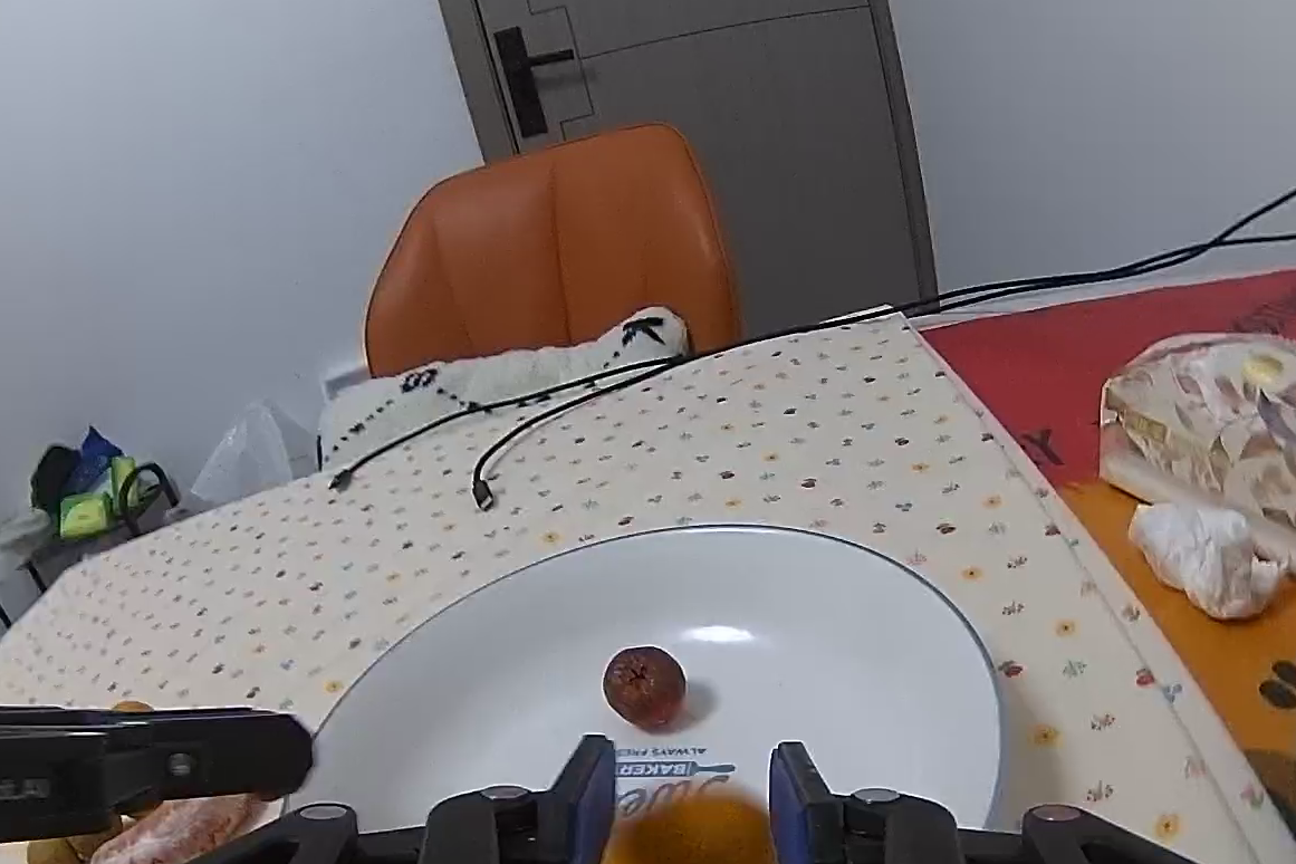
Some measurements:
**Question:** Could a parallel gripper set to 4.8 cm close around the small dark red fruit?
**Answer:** yes

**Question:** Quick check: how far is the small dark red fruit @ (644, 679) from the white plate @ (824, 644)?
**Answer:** 5.8 cm

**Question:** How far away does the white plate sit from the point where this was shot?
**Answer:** 26.2 cm

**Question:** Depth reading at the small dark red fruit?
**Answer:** 25.8 cm

